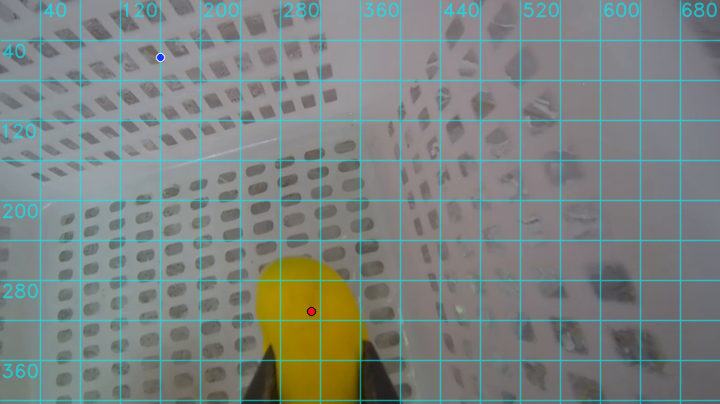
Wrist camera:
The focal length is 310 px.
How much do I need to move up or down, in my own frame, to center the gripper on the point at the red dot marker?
Jog 2.2cm up.
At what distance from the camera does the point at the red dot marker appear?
Around 8.2cm.
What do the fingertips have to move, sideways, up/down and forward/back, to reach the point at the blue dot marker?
About 5.7cm left, 7.5cm up and 6.2cm forward.
